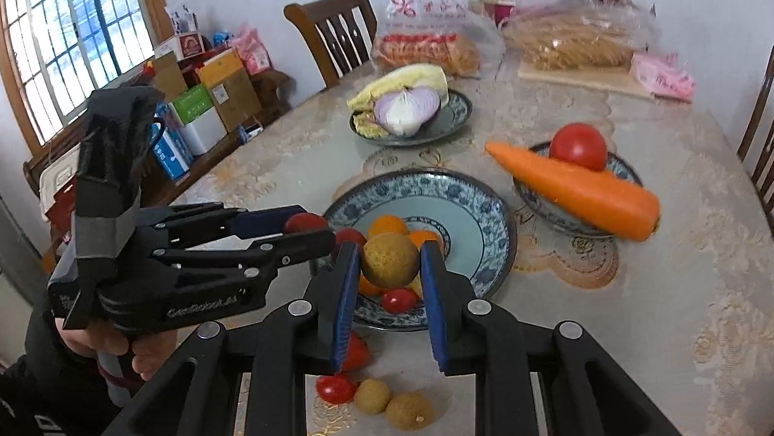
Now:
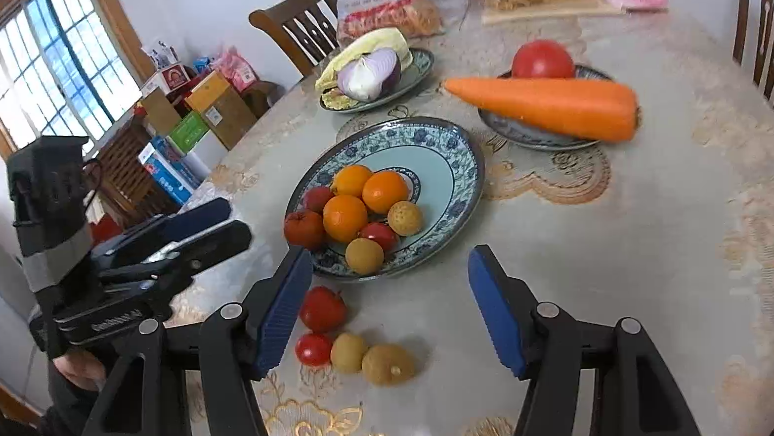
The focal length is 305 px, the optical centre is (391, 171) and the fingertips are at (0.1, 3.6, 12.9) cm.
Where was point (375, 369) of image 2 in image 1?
[403, 416]
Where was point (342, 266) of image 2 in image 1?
[368, 311]
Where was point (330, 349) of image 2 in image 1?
[355, 391]
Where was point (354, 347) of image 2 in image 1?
[380, 393]
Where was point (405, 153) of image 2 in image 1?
[436, 205]
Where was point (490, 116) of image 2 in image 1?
[522, 187]
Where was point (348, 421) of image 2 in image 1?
out of view
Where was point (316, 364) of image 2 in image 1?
[334, 402]
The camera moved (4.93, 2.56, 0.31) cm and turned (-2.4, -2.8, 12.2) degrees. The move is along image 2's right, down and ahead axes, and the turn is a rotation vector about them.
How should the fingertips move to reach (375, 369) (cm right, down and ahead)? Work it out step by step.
Match in image 1: (403, 416)
Lens distortion: too large to triangulate
Depth ~ 13.5 cm
Right of the camera ~ -0.9 cm
Down from the camera ~ 10.3 cm
From the fingertips = (right, down, depth) - fingertips = (-0.9, 10.3, 13.5) - (0.1, 3.6, 12.9) = (-1.0, 6.7, 0.6) cm
Between the fingers? no
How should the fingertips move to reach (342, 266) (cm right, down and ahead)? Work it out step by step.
Match in image 1: (368, 311)
Lens distortion: small
With the camera's turn undone = (368, 311) rotated by (2.4, 2.8, -12.2) degrees = (411, 296)
Disparity in x = 411 - 342 = 69 px
Pixels from centre = 411 - 391 = 20 px
Depth = (focal length * move right - pixels from centre * move ahead) / disparity = (305 * 4.93 - 20 * 0.31) / 69 = (1503.65 - 6.2) / 69 = 1497.45 / 69 = 21.7 cm
Right of the camera ~ -3.7 cm
Down from the camera ~ 7.0 cm
From the fingertips = (right, down, depth) - fingertips = (-3.7, 7.0, 21.7) - (0.1, 3.6, 12.9) = (-3.8, 3.4, 8.8) cm
Between the fingers? no
